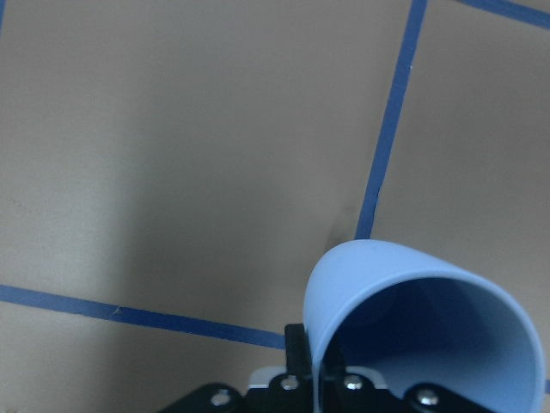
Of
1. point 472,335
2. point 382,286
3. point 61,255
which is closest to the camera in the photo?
point 382,286

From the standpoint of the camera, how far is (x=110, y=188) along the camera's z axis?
0.223m

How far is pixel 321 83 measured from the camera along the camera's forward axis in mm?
227

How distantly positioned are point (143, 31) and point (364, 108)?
5.14 inches

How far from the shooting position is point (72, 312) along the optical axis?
22.7 centimetres

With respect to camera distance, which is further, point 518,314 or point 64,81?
point 64,81

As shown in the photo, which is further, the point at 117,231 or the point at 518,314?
the point at 117,231

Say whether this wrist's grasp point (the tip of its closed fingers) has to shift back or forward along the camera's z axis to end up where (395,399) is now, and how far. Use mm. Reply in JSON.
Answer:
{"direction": "back", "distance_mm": 49}

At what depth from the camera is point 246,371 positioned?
0.238m

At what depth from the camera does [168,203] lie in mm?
226

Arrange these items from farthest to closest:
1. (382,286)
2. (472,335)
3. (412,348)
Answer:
(412,348) → (472,335) → (382,286)

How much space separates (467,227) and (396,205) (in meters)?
0.047

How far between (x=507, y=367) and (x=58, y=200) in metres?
0.230

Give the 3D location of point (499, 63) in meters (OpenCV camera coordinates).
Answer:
(0.131, -0.085, 0.234)

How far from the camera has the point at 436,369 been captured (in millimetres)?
183

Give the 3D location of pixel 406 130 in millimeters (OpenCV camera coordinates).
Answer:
(76, -46, 233)

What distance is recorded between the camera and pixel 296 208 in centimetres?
23.2

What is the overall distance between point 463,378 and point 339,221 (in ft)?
0.333

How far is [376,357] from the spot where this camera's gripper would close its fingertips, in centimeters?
7.5

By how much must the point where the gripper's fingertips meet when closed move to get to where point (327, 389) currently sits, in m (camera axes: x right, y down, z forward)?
(0.002, -0.005, -0.044)

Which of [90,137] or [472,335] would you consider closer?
[472,335]

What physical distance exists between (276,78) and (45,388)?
0.728 ft

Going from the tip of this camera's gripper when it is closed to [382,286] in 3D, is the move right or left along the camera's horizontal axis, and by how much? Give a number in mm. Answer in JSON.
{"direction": "right", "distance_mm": 25}

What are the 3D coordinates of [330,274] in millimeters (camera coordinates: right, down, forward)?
(25, 31, 184)

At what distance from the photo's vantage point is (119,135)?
22.1cm

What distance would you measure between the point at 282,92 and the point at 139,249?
4.75 inches

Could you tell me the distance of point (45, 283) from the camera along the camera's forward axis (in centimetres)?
22.5
